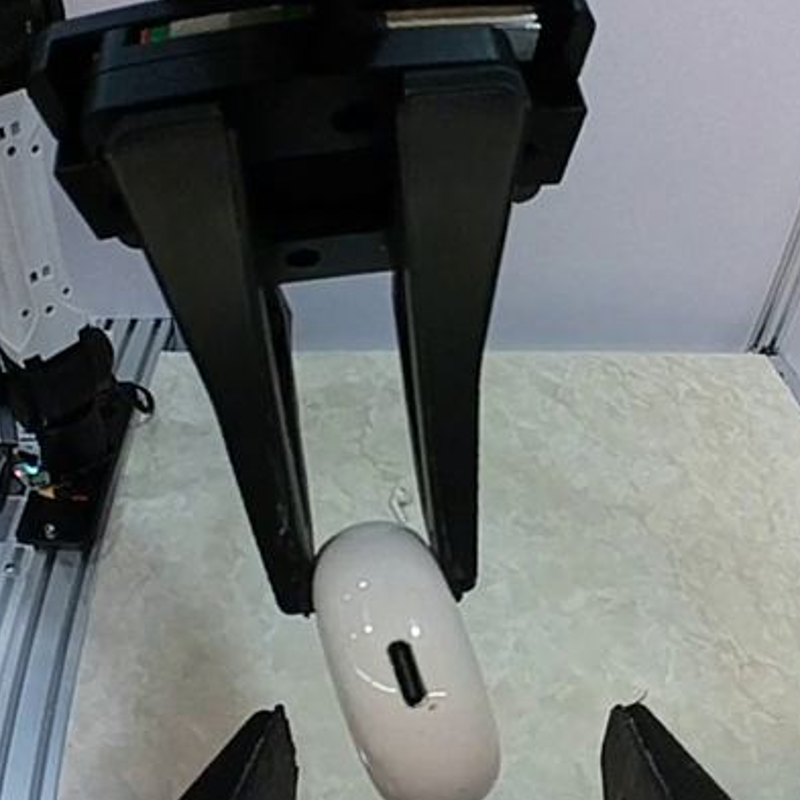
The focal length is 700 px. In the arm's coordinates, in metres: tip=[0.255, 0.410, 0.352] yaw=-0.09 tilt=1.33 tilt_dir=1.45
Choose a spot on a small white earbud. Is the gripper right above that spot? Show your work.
Small white earbud: pixel (400, 652)
Where the gripper would land: (448, 744)
Offset right in the image: about -0.008 m
Offset up in the image: about 0.006 m
Image right, in the arm's axes = (cos(yaw), sin(yaw)) = (cos(-0.09), sin(-0.09)) = (0.996, -0.090)
Image up, in the arm's axes = (-sin(yaw), cos(yaw)) = (0.090, 0.996)
Move = offset right * image right + offset up * image up = -0.008 * (0.996, -0.090) + 0.006 * (0.090, 0.996) = (-0.007, 0.007) m
New position = tip + move = (0.255, 0.410) + (-0.007, 0.007) = (0.248, 0.417) m
Distance to move = sqrt((-0.007)^2 + 0.007^2) = 0.010 m
Lined up (within 0.02 m)? 0.010 < 0.02, so yes
